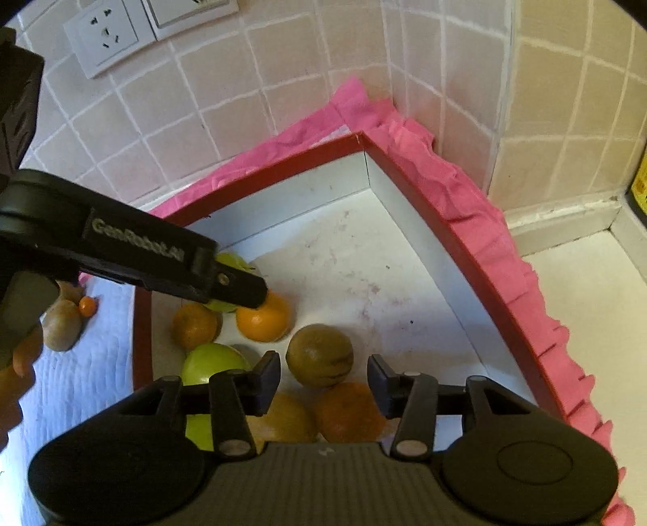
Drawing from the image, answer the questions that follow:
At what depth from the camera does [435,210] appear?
174 mm

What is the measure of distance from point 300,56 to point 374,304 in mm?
260

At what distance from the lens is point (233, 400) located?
0.246ft

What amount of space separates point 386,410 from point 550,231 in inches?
10.40

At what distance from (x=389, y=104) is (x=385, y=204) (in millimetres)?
145

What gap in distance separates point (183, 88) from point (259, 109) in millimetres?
90

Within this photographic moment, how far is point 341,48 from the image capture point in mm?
244

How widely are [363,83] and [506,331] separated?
29.7 cm

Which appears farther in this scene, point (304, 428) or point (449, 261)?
point (449, 261)

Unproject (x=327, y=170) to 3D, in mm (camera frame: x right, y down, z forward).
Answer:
(1, -101, 252)

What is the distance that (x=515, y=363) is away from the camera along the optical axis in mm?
135

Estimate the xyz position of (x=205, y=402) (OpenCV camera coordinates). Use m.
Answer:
(-0.038, 0.037, 0.084)

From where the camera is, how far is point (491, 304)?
0.14m

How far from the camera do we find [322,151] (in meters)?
0.24

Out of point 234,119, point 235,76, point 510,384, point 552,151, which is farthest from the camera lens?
point 234,119

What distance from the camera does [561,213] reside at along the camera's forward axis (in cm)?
22.3

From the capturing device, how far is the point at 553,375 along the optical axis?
154 millimetres

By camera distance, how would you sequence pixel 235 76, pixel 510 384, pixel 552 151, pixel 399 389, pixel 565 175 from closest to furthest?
pixel 399 389 → pixel 510 384 → pixel 552 151 → pixel 565 175 → pixel 235 76

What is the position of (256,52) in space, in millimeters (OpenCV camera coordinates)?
(-70, -234, 230)

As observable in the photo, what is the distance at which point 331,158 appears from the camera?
0.24 metres

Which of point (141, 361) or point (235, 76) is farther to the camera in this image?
point (235, 76)

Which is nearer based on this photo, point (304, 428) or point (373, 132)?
point (304, 428)

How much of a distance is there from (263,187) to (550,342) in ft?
0.84
